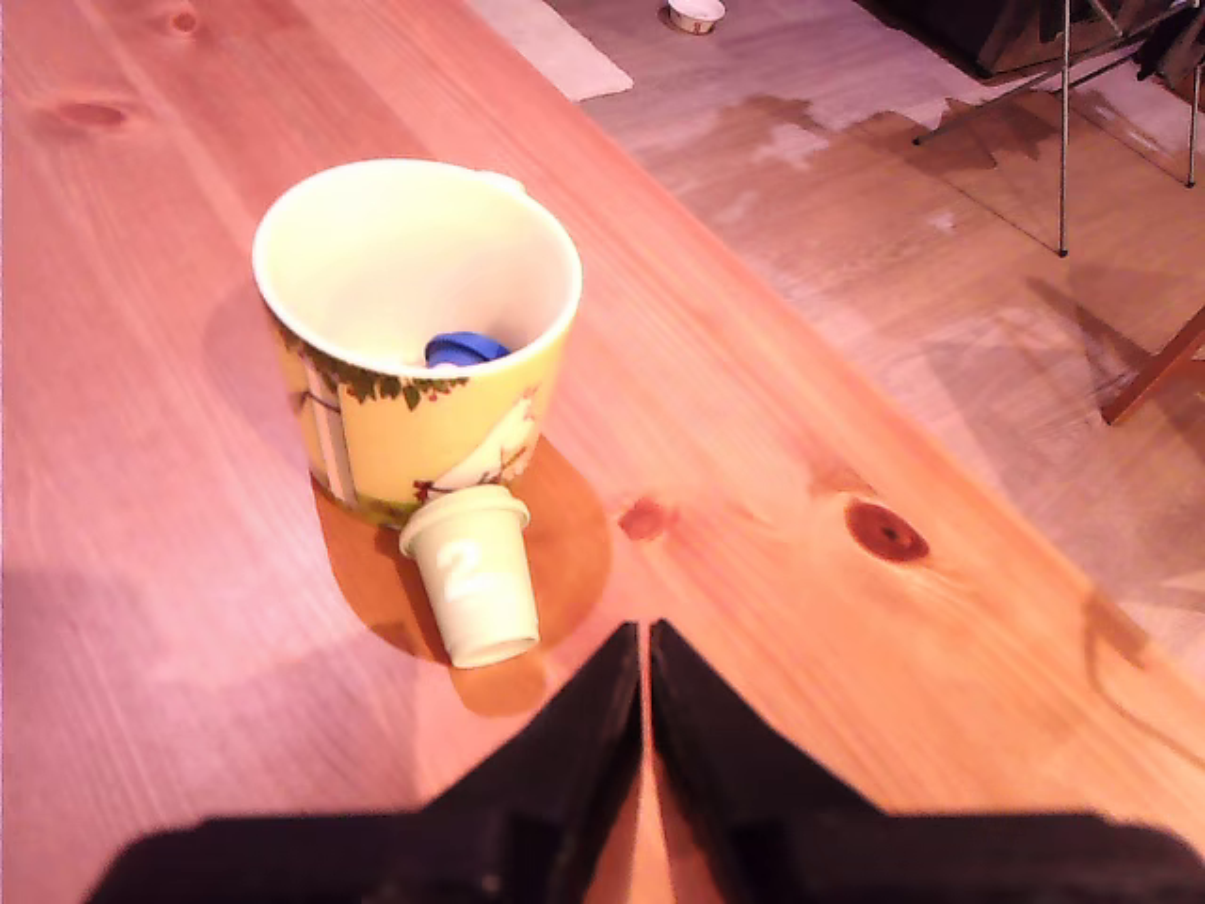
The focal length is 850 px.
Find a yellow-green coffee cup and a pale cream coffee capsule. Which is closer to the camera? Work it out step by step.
Yellow-green coffee cup: at (418, 338), depth ≈ 28.0 cm
Pale cream coffee capsule: at (473, 573), depth ≈ 22.1 cm
Comparison: 22.1 < 28.0
Answer: pale cream coffee capsule
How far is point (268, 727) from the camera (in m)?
0.217
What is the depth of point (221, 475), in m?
0.259
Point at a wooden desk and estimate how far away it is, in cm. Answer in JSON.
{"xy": [789, 469], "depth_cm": 30.0}
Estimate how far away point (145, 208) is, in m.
0.322
